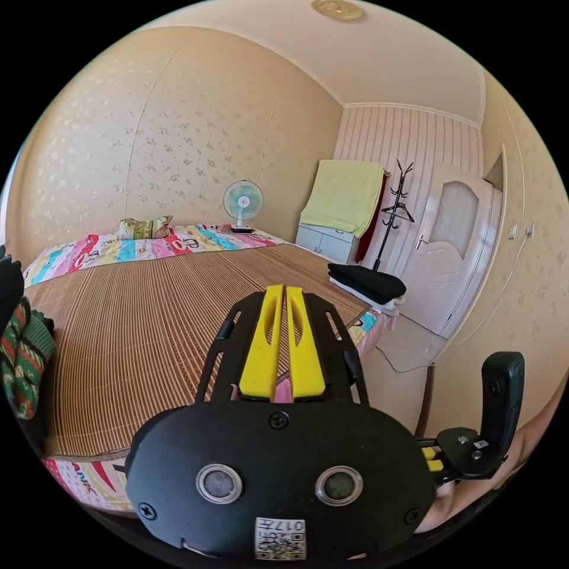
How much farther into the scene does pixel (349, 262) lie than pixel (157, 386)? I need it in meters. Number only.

2.22

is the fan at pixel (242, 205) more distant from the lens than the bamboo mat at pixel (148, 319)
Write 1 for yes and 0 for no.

1

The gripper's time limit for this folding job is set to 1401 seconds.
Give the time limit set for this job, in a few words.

1401 seconds

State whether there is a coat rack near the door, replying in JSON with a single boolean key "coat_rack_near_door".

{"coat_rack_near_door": true}

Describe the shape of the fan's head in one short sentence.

The fan's head is round.

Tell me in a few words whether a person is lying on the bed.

No, nobody is lying there.

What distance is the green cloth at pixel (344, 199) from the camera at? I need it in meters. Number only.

2.38

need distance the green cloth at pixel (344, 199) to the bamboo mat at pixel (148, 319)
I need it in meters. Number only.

2.85

